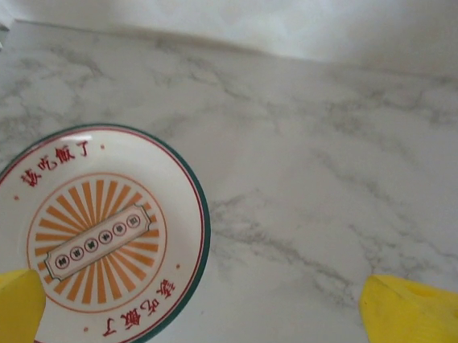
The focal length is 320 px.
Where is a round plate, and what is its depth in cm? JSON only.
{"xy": [99, 208], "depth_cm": 28.9}
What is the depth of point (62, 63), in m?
0.35
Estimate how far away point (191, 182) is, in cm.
28.0
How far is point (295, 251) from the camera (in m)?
0.29
